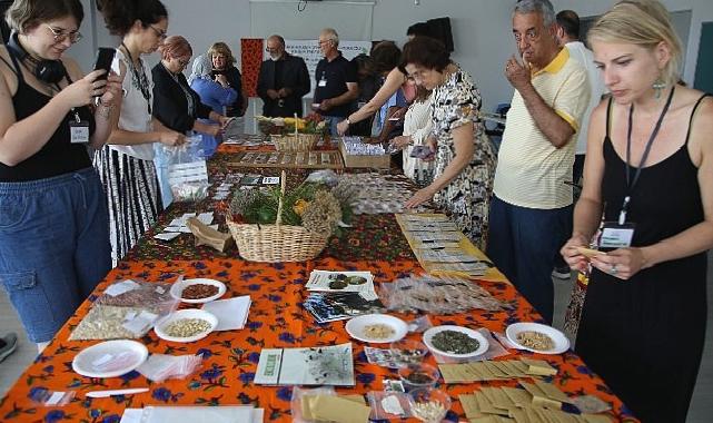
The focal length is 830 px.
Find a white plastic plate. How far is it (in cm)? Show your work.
Location: (107, 354)
Edge pixels: (72, 365), (148, 351)
Apparent size = √((148 − 72)² + (365 − 351)²) = 77 px
Real size ≈ 18.0 cm
Depth = focal length × real size ÷ apparent size = 830 × 18.0 ÷ 77 = 194.0 cm
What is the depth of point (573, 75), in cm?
280.1
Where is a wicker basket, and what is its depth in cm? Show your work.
Location: (276, 239)
Edge pixels: (233, 236), (326, 244)
Apparent size = √((326 − 233)² + (244 − 236)²) = 93 px
Real size ≈ 28.3 cm
Depth = focal length × real size ÷ apparent size = 830 × 28.3 ÷ 93 = 252.6 cm
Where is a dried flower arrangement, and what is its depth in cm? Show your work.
Location: (294, 207)
Edge pixels: (230, 205), (347, 208)
Apparent size = √((347 − 230)² + (208 − 205)²) = 117 px
Real size ≈ 35.6 cm
Depth = focal length × real size ÷ apparent size = 830 × 35.6 ÷ 117 = 252.5 cm
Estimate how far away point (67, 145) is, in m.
2.53
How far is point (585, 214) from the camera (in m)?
2.39
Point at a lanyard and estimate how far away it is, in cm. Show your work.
Location: (643, 156)
Edge pixels: (619, 223), (672, 87)
Apparent size = √((672 − 619)² + (223 − 87)²) = 146 px
Real size ≈ 38.9 cm
Depth = focal length × real size ÷ apparent size = 830 × 38.9 ÷ 146 = 221.1 cm
